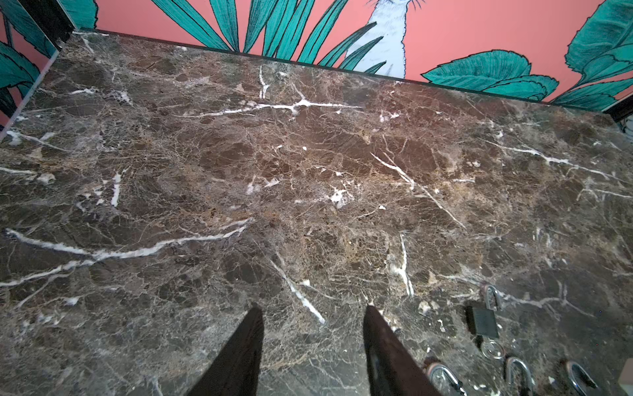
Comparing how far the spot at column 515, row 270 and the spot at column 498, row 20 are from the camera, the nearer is the spot at column 515, row 270.
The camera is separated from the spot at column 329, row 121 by 35.9 centimetres.
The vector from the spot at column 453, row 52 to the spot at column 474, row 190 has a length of 26.8 centimetres.
